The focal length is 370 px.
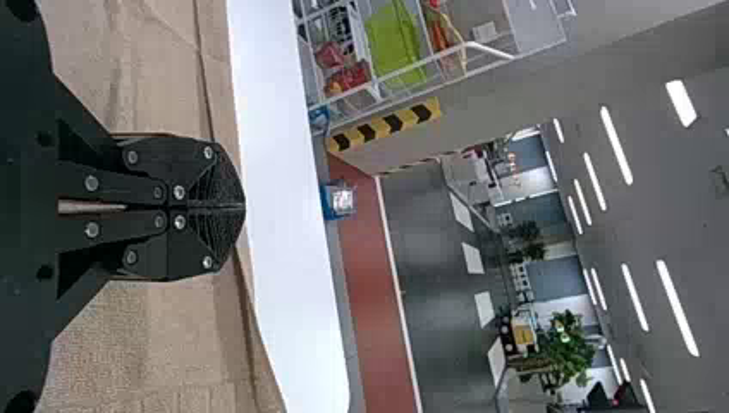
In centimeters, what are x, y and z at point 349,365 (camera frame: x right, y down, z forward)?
(-11.4, 90.6, 209.9)

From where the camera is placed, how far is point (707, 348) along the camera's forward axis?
180.97 inches

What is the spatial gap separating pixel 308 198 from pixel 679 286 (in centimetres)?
612.0

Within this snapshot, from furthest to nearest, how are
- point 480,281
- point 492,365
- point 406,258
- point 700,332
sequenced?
1. point 480,281
2. point 492,365
3. point 700,332
4. point 406,258

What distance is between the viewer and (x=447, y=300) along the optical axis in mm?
4717

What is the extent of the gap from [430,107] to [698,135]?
9.267 ft

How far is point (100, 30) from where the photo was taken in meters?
0.317

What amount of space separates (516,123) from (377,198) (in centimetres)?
132.3

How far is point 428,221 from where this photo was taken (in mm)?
4930

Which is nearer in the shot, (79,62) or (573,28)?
(79,62)

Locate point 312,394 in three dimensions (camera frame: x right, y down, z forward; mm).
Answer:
(-69, 226, 441)

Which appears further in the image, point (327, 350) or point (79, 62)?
point (327, 350)

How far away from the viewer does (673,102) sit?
3576mm

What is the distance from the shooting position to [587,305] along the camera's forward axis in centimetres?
1098.1

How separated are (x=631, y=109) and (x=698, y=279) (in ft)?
7.217

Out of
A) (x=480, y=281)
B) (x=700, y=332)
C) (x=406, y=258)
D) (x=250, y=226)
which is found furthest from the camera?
(x=480, y=281)

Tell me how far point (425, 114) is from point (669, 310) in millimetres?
5749

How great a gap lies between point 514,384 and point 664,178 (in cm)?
513.6

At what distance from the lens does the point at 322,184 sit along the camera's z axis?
225.4cm

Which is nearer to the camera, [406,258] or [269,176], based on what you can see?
[269,176]

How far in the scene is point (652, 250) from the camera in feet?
18.268

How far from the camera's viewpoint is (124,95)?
0.323 metres

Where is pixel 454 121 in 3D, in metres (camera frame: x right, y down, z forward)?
(0.558, -0.552, 2.463)
